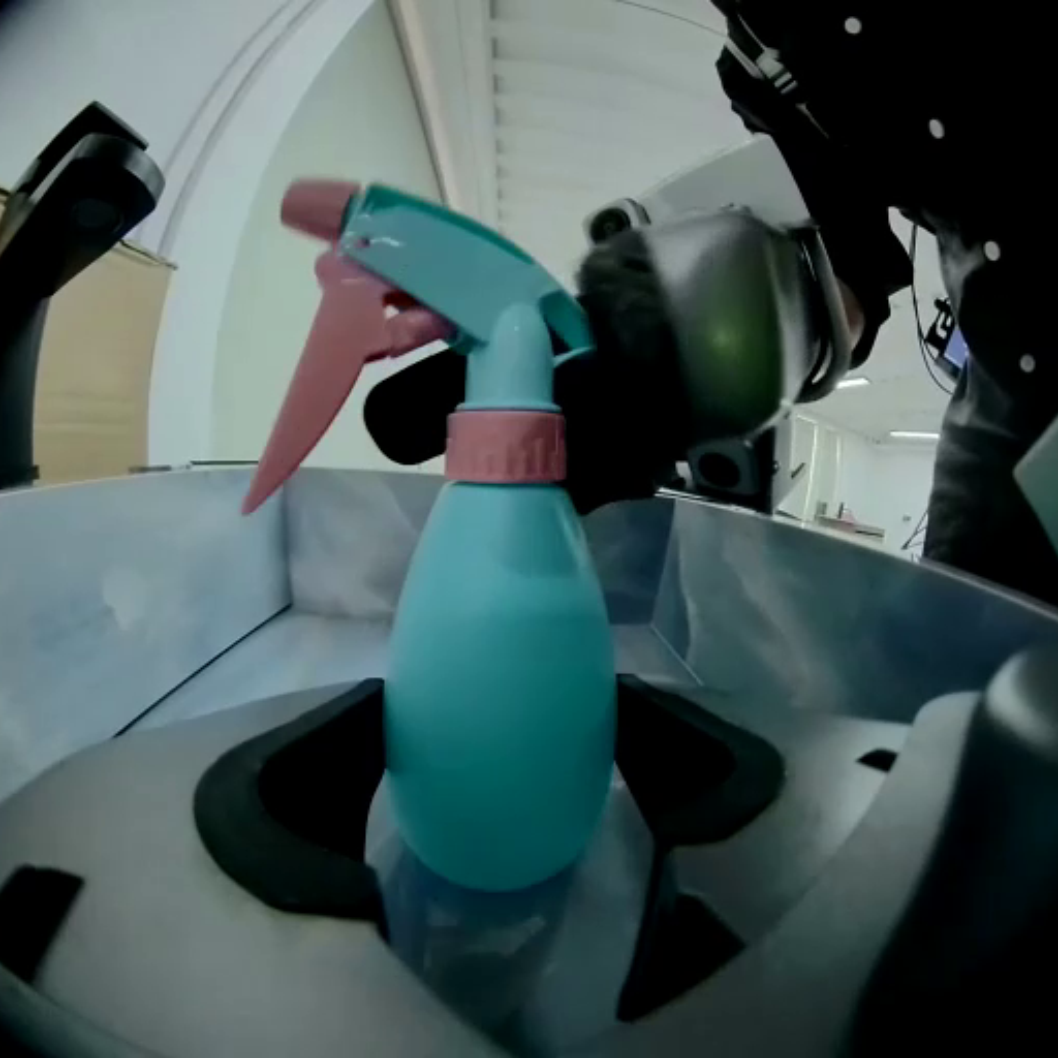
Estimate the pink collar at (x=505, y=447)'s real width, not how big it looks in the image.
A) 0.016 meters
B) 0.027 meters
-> A
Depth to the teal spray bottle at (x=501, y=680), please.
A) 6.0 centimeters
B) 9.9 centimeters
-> A
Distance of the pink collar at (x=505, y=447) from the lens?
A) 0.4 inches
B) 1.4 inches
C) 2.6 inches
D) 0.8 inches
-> C
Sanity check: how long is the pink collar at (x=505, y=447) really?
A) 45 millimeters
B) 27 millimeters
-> B
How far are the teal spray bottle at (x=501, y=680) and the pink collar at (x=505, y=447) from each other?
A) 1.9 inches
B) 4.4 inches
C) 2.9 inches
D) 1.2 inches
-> A
